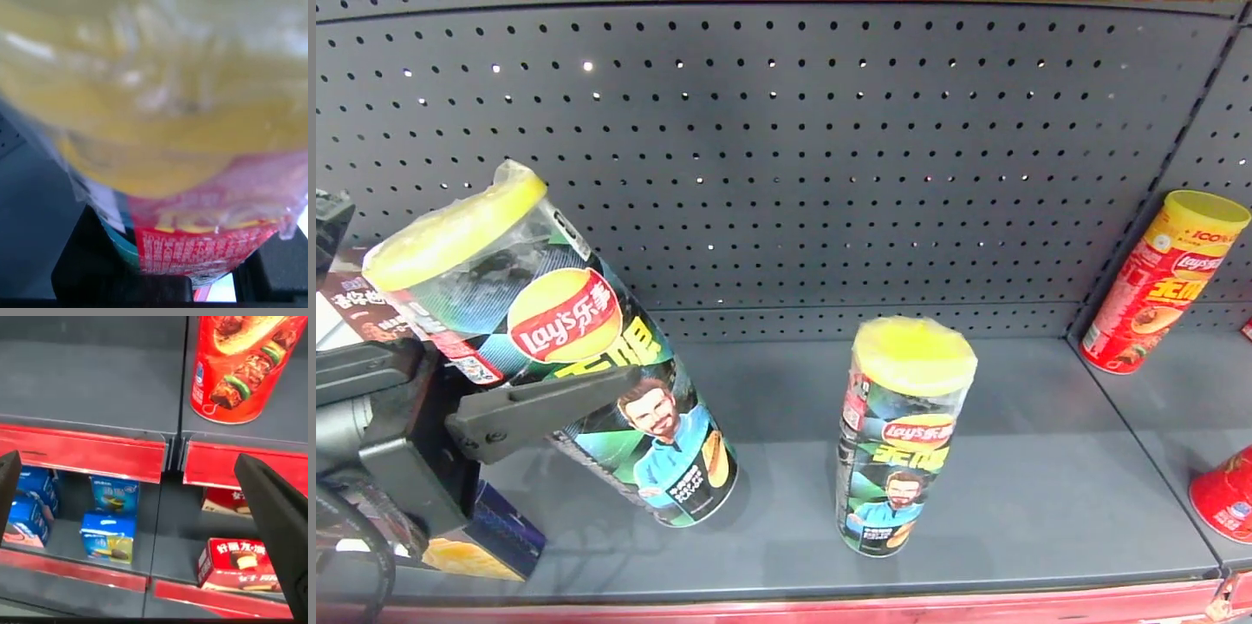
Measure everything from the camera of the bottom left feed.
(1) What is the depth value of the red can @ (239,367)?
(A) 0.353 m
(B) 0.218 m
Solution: B
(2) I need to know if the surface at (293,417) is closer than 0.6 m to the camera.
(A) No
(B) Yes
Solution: B
